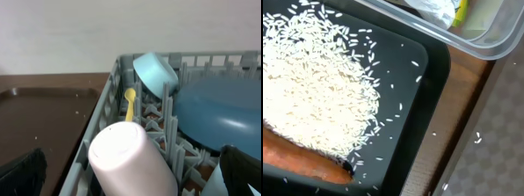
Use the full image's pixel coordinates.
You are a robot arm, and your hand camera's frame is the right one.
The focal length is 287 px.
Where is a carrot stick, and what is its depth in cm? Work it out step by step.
Position in the image: (266, 145)
Edge pixels: (266, 163), (276, 134)
Size in the image = sqrt((276 - 266)**2 + (163 - 134)**2) = 31 px
True size ~ 2.3 cm
Depth = focal length * true size / size in the image = 287 * 2.3 / 31 = 21.3 cm
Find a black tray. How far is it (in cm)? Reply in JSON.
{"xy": [411, 66], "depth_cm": 24.9}
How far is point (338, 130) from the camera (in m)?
0.249
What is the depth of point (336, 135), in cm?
24.9
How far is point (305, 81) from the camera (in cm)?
23.4
